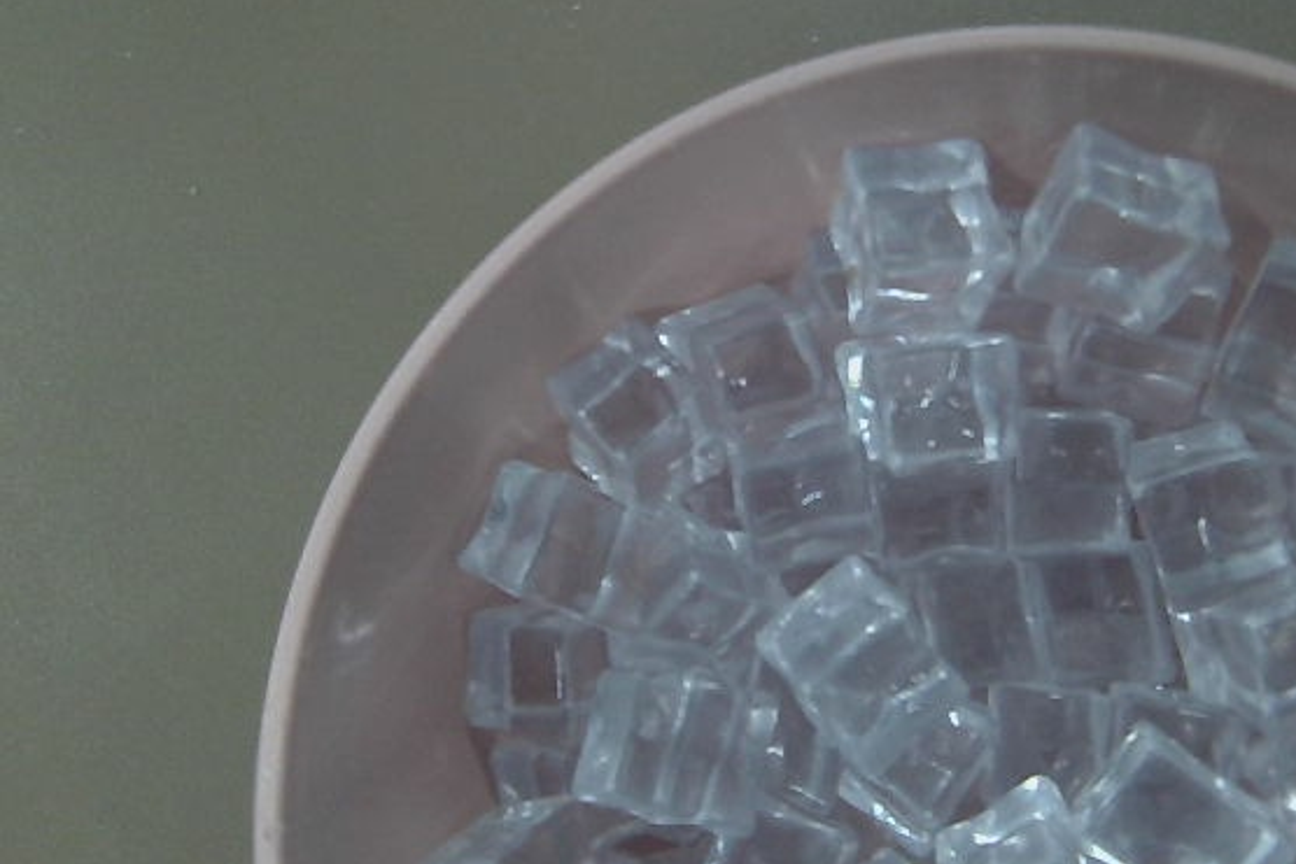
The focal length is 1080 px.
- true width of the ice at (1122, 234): 1 inch
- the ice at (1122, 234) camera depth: 6 inches
